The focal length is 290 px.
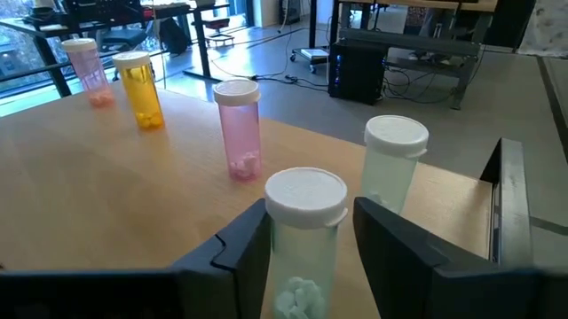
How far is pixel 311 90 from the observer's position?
2.855m

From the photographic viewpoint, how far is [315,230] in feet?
0.281

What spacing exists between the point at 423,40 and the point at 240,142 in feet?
9.138

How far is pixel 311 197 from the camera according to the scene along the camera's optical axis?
8.7 cm

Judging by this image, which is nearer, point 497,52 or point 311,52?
point 311,52

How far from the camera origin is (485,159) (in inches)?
77.86

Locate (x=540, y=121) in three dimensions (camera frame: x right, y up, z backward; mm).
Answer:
(2162, 330, -2454)

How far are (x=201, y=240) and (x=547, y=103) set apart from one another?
12.124ft

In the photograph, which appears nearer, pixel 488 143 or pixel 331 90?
pixel 488 143

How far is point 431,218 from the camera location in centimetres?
16.7

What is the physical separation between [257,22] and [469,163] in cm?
412.3

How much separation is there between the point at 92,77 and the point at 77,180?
136 mm

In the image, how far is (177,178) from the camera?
0.640 ft

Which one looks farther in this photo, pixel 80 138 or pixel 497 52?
pixel 497 52

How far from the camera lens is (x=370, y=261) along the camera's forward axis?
9.0 centimetres

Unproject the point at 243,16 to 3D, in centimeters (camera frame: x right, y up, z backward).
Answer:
(-77.4, 239.1, -475.8)

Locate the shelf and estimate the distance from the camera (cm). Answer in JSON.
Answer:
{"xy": [115, 195], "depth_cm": 18.1}

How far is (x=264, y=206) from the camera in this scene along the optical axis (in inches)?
3.74
